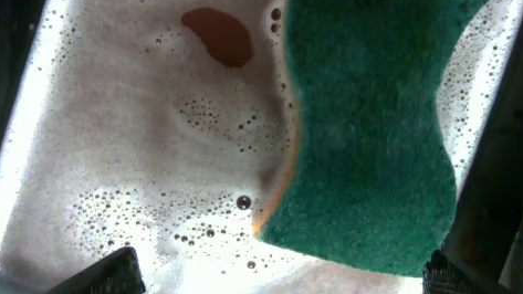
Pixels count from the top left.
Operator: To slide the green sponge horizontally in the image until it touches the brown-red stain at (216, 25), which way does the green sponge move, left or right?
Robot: left
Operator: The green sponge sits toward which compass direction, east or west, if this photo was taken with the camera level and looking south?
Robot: west
